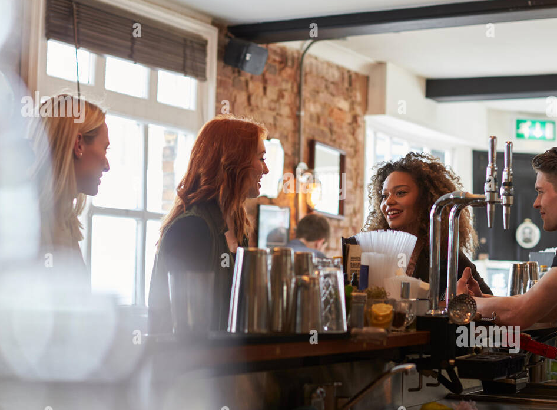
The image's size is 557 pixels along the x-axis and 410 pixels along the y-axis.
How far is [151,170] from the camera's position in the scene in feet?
18.6

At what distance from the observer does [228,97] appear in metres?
6.21

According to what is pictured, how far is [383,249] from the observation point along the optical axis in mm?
2575

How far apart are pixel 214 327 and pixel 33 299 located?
450 mm

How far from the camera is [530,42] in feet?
22.5

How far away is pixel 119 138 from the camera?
5.43 m

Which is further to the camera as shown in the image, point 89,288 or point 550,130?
point 550,130

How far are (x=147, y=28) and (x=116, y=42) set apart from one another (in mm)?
336

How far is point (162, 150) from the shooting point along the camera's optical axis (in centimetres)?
579

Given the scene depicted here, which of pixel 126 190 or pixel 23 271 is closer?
pixel 23 271

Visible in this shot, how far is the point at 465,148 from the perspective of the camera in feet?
32.6

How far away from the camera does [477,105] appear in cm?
989

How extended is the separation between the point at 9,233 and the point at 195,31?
13.3 feet

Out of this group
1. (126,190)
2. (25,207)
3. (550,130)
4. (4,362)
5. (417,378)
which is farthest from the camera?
(550,130)

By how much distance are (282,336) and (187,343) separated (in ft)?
0.86

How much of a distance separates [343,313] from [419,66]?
21.1 feet

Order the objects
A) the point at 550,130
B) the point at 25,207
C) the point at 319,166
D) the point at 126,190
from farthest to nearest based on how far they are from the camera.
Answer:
the point at 550,130, the point at 319,166, the point at 126,190, the point at 25,207

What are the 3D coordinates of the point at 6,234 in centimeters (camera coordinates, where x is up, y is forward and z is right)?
(-7, 210, -69)

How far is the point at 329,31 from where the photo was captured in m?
6.03

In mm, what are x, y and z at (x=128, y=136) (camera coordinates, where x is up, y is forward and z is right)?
(457, 5518, -1002)

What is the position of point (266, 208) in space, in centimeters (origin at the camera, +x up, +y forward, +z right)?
(-3, 648, -9)

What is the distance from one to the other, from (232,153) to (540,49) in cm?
525

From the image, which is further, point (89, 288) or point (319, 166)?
point (319, 166)
